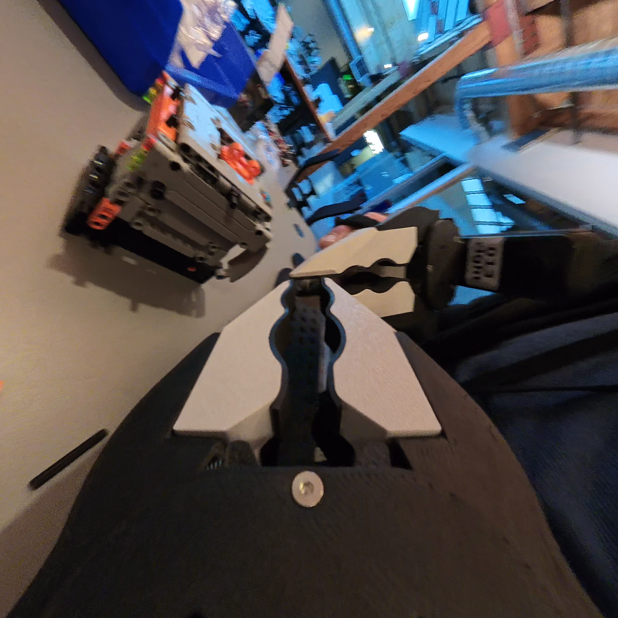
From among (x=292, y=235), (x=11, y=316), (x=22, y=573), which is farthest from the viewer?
(x=292, y=235)

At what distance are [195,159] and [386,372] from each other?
0.502 feet

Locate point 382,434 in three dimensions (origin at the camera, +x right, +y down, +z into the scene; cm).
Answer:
(1.8, 3.0, 6.3)

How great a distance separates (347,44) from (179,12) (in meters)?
6.732

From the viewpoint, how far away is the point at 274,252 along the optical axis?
415 millimetres

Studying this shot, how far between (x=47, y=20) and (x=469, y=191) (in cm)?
483.1

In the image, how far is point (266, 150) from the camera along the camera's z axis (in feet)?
5.779

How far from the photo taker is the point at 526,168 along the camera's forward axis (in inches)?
112.42

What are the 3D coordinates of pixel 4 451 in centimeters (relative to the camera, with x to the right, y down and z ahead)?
(-13.0, 6.1, 11.1)

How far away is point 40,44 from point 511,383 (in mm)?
493

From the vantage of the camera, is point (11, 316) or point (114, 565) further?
point (11, 316)

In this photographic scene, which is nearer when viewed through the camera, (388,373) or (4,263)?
(388,373)

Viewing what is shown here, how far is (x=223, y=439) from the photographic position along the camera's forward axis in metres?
0.062

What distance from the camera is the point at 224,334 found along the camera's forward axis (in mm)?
94

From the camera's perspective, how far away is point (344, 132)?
343.8 centimetres

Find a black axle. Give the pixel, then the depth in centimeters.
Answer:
(67, 460), 12.3 centimeters

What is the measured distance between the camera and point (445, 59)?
297.2 cm

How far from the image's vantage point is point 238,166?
182mm
